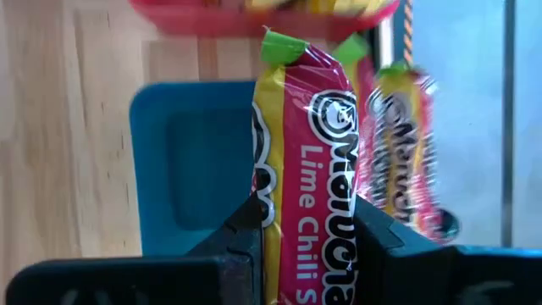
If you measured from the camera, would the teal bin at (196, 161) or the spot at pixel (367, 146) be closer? The spot at pixel (367, 146) is closer.
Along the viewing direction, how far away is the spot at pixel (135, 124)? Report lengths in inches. Roughly 8.9in.
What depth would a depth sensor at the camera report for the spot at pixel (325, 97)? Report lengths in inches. Around 3.2in.
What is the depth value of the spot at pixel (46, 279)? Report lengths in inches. Around 1.4in.
